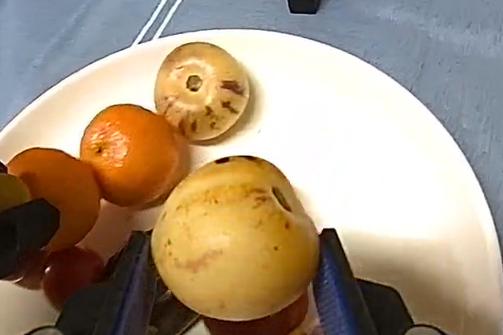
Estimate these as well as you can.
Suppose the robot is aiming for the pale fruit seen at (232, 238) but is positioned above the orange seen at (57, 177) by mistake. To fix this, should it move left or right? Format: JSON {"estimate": "right"}
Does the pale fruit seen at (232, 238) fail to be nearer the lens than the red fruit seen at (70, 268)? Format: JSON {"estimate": "no"}
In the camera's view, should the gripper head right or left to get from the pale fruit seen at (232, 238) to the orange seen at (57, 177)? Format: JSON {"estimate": "left"}
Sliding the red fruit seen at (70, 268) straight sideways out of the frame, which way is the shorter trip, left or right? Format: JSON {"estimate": "left"}
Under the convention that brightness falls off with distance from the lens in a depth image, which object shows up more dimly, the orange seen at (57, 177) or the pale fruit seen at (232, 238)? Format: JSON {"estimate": "the orange"}
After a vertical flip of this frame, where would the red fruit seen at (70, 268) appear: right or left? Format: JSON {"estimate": "left"}
